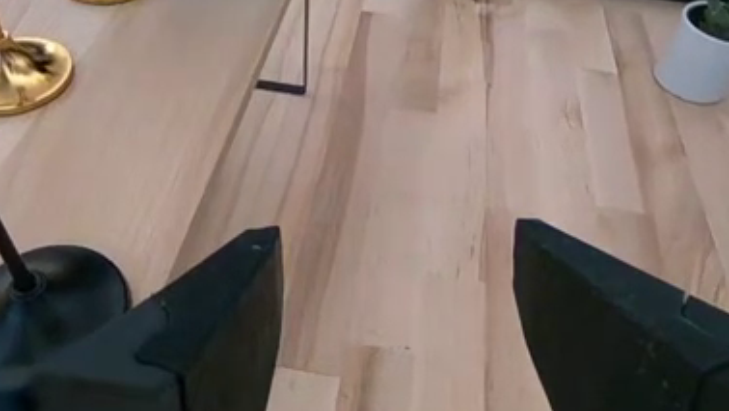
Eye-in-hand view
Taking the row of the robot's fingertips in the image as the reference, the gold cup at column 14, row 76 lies above it.
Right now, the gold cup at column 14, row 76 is 32.1cm from the gripper tips.
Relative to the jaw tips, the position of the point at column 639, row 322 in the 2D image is lower.
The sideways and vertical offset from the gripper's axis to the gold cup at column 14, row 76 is 20.1cm to the left and 3.0cm down.
